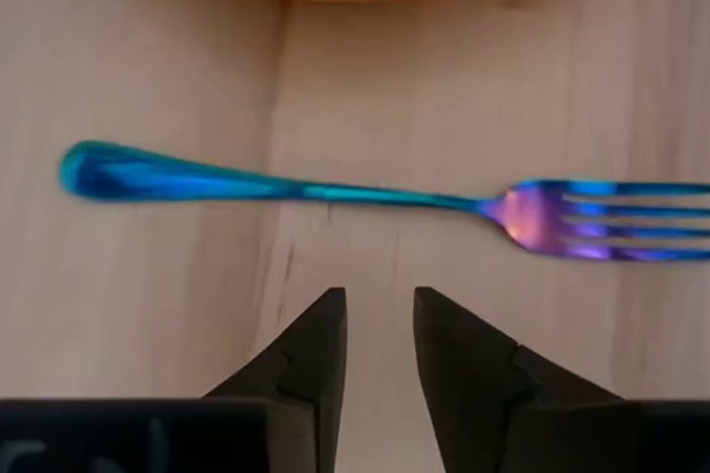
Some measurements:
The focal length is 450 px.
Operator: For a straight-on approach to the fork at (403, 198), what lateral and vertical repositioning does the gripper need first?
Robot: 0.7 cm to the right, then 1.7 cm up
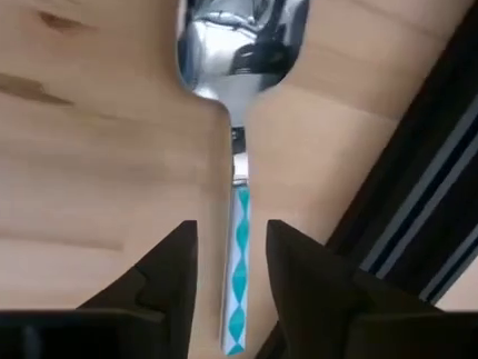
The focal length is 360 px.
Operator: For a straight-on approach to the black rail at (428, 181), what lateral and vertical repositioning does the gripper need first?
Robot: 8.3 cm to the right, then 0.1 cm up
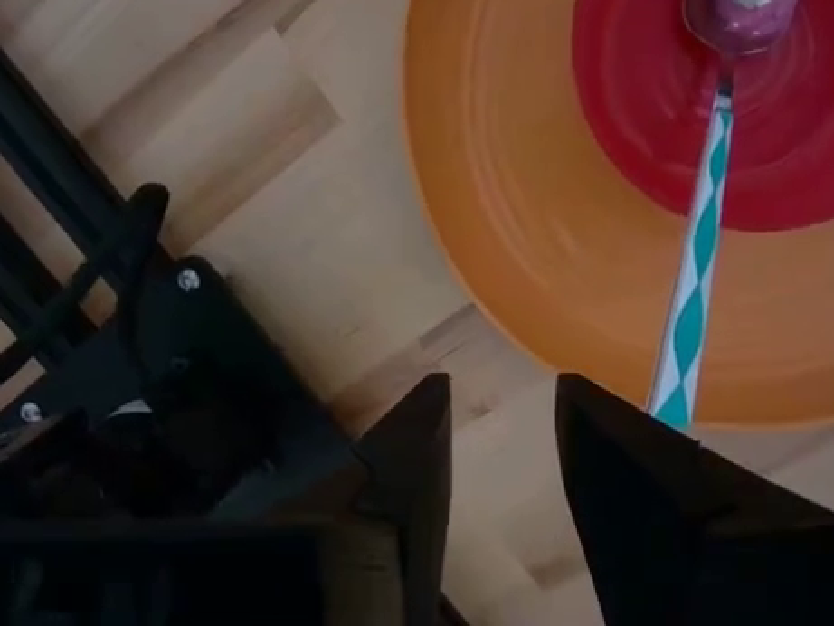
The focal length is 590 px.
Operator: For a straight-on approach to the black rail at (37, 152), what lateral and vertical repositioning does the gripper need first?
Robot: 18.8 cm to the left, then 3.2 cm up
